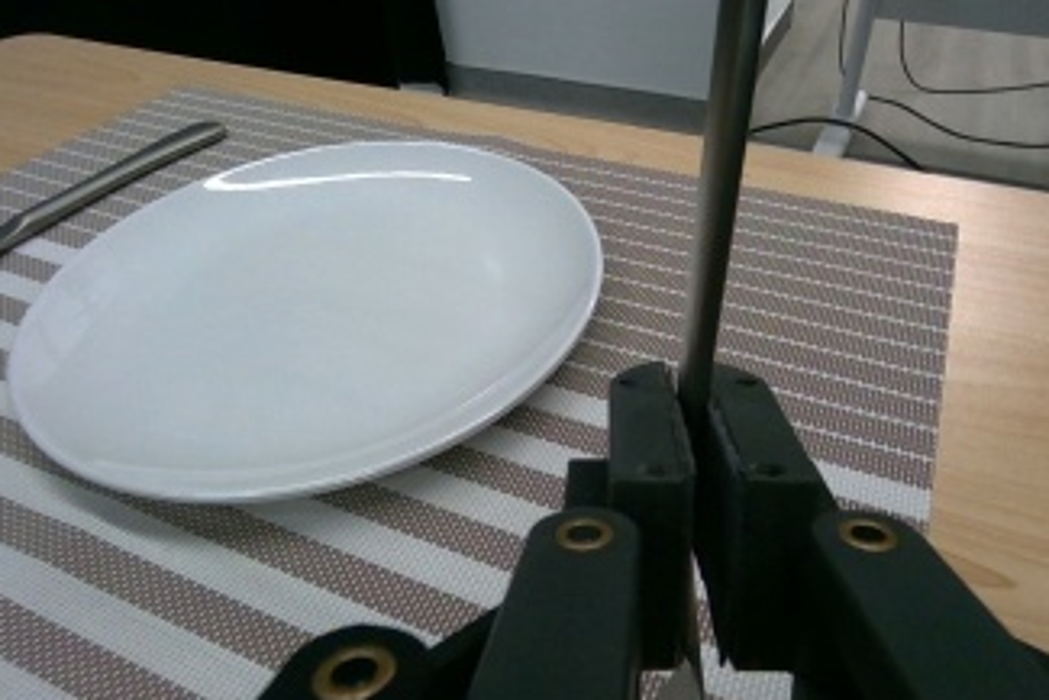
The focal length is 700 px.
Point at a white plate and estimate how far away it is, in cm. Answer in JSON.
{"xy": [301, 301], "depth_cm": 26.7}
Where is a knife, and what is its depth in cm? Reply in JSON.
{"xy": [75, 191], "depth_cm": 32.4}
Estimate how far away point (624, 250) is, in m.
0.29
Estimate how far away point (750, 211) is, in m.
0.31
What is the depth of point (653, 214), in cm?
31.1
